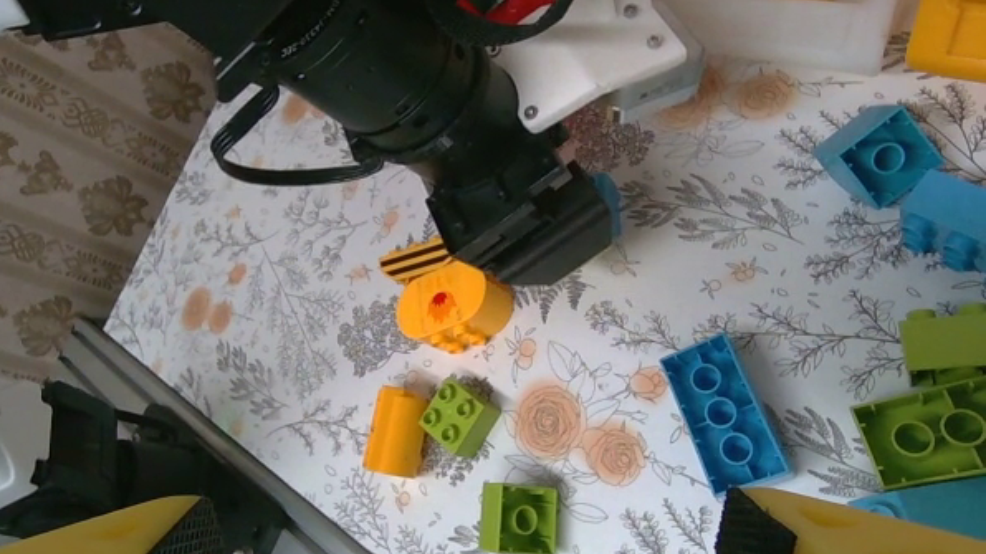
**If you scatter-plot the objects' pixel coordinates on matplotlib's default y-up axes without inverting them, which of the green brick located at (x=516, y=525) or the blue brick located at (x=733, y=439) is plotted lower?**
The blue brick

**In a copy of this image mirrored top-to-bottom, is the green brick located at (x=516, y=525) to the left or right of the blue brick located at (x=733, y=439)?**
Left

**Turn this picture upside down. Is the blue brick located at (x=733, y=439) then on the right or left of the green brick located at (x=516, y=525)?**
Left

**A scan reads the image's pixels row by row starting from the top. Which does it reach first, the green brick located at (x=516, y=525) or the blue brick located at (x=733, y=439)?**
The blue brick

